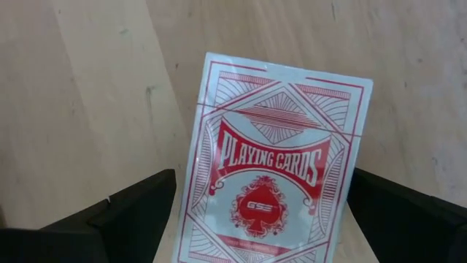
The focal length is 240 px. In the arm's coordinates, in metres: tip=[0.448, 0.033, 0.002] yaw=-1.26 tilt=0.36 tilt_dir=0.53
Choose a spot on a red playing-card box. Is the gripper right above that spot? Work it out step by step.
Red playing-card box: pixel (281, 113)
Where the gripper would land: (257, 175)
Error right in the image ~ 0.010 m
Error up in the image ~ 0.027 m
Image right, in the arm's axes = (cos(yaw), sin(yaw)) = (cos(-1.26), sin(-1.26)) = (0.306, -0.952)
Image up, in the arm's axes = (-sin(yaw), cos(yaw)) = (0.952, 0.306)
Move = error right * image right + error up * image up = 0.010 * (0.306, -0.952) + 0.027 * (0.952, 0.306) = (0.029, -0.001) m
New position = tip + move = (0.448, 0.033) + (0.029, -0.001) = (0.477, 0.032) m
Distance to move = sqrt(0.029**2 + (-0.001)**2) = 0.029 m
Lined up (within 0.02 m)? 0.029 >= 0.02, so no
